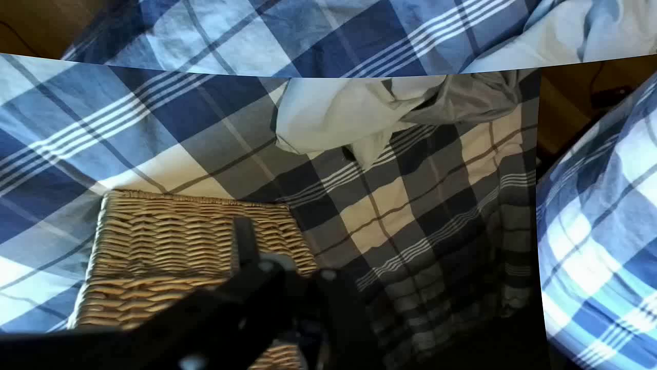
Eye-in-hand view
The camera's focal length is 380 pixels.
What distance separates the spot at pixel (480, 16) from the camera?
Options: 7.0 cm | 13.7 cm | 52.0 cm | 26.7 cm
52.0 cm
does the camera sit more than 70 cm from the spot at pixel (607, 23)
Options: Yes | No
No
Is distance camera to the spot at pixel (323, 26) smaller than 27 cm?
Options: No | Yes
No
Range to the spot at pixel (155, 41)?
Options: 25.0 cm | 227.9 cm | 109.1 cm | 52.2 cm
52.2 cm
What's the distance from my viewpoint to the spot at pixel (433, 26)?
Options: 52.7 cm | 100.0 cm
52.7 cm
Say how far the spot at pixel (481, 35) is from the spot at pixel (480, 16).
Options: 2.7 cm | 1.4 cm
2.7 cm
What's the depth of the spot at pixel (481, 35) in this frame?
Options: 117.4 cm | 11.3 cm | 24.6 cm | 53.8 cm
53.8 cm
